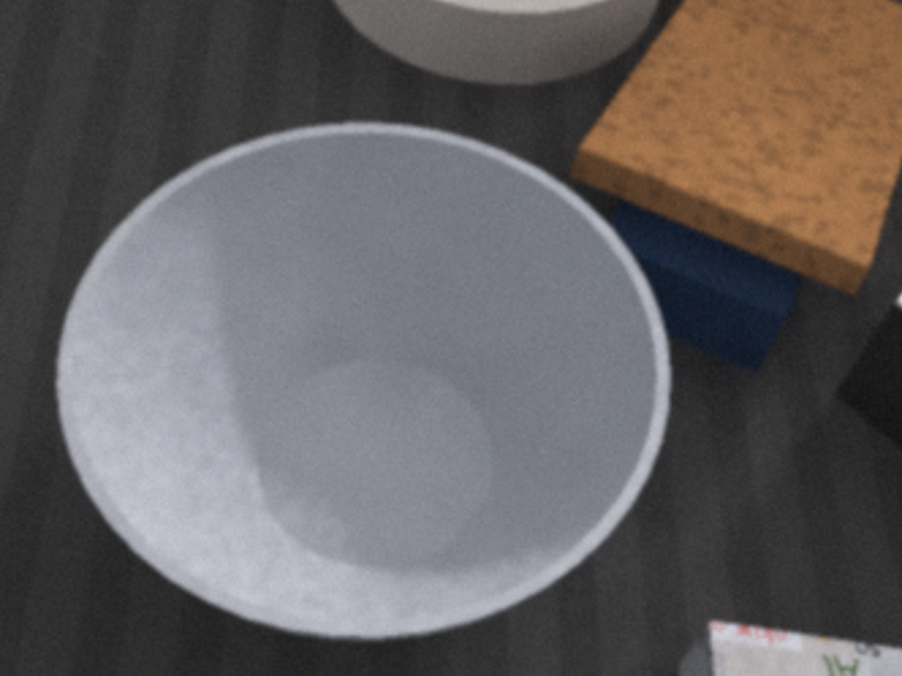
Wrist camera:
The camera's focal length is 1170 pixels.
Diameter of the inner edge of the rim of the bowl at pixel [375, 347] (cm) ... 10
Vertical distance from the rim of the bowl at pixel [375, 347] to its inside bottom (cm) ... 4
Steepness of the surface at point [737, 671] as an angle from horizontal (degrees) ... 14
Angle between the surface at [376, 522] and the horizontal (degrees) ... 0
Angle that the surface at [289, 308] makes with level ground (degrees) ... 52
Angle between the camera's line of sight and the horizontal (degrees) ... 57
